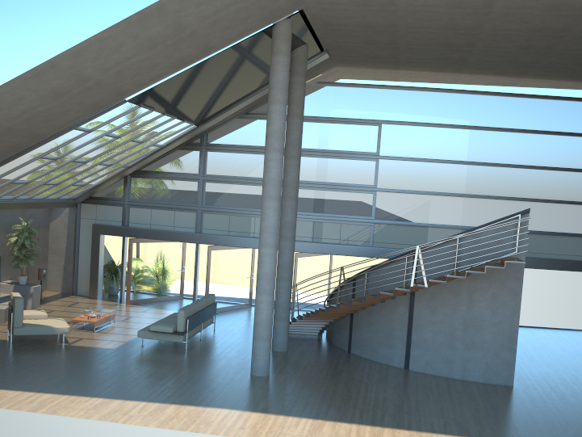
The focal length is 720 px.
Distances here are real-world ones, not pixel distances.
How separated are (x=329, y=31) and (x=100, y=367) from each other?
27.7 ft

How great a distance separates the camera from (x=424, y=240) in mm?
19927

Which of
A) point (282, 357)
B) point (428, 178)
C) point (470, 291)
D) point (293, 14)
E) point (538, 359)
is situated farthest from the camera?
point (428, 178)

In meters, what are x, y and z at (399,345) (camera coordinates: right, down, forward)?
(2.35, 2.75, 15.48)

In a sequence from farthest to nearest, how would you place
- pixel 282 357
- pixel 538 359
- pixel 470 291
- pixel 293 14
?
pixel 538 359, pixel 282 357, pixel 470 291, pixel 293 14

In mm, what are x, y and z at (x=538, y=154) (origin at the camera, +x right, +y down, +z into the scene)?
(6827, -1752, 19898)

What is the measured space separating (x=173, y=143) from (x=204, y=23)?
7748 millimetres

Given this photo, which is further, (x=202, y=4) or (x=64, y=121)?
(x=64, y=121)

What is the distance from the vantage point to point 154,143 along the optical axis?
18.9 metres

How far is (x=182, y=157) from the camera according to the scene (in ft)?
68.5

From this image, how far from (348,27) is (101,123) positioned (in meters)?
5.51

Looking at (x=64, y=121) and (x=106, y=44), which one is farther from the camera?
(x=64, y=121)

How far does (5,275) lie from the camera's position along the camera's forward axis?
20.0m

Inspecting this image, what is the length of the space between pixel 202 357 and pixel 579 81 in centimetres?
1260

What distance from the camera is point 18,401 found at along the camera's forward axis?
11.4 meters

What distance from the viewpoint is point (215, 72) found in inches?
592

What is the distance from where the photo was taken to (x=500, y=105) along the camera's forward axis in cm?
1984

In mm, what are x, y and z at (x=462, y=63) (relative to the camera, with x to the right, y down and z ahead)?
(4293, -3866, 18100)

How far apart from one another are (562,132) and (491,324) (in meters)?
7.64

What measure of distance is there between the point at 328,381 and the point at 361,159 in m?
7.78

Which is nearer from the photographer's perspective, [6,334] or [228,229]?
[6,334]

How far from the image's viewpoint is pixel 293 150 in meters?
16.1

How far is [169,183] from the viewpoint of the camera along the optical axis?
2099 cm
